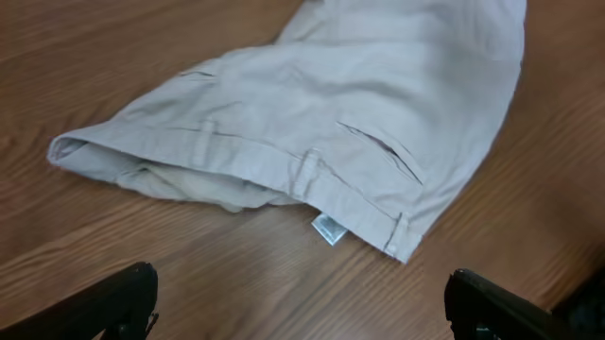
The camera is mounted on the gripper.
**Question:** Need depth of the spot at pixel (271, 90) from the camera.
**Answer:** 36.6 cm

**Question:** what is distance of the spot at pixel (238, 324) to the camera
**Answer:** 32.4 cm

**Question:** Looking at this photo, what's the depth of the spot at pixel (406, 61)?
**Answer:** 42.0 cm

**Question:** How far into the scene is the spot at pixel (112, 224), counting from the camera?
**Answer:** 32.4 cm

